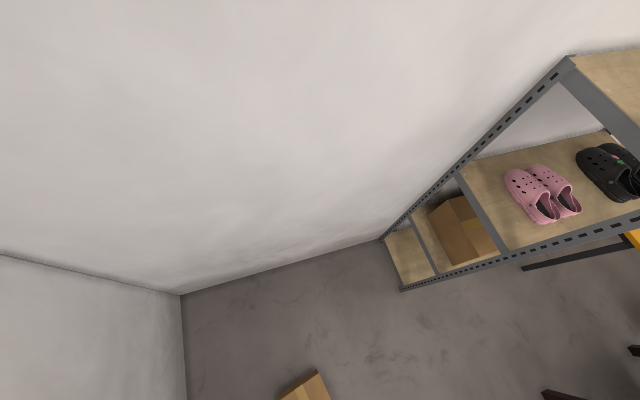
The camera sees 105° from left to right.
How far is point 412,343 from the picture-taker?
5.379 feet

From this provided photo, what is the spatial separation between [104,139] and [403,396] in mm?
1911

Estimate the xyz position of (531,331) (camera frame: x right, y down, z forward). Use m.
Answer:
(1.503, 0.934, 1.749)

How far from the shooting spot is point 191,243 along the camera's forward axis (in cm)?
93.8

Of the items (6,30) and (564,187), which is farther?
(564,187)

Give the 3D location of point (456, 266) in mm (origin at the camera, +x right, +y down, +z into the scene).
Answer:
(729, 355, 1316)

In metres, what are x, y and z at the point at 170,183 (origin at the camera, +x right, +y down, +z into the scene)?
(-0.357, -0.039, 0.588)

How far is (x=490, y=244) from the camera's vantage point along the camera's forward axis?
3.771 feet

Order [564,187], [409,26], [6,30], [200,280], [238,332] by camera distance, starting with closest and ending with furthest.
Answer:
[6,30] → [409,26] → [564,187] → [200,280] → [238,332]

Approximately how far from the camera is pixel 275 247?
1319 mm

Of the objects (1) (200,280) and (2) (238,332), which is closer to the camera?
(1) (200,280)

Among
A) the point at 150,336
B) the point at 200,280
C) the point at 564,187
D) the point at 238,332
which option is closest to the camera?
the point at 564,187

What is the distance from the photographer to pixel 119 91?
1.200ft

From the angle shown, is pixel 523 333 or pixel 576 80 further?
pixel 523 333

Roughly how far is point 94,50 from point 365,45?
387 millimetres

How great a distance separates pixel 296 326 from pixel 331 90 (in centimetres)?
155.0

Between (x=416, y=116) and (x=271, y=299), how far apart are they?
1.48m

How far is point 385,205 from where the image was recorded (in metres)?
1.25

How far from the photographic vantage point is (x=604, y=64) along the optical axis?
0.61 metres

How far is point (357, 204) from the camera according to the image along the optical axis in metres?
1.11

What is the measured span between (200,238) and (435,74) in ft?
2.95

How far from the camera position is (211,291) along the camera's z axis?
165.7cm

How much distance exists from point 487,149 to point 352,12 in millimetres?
897
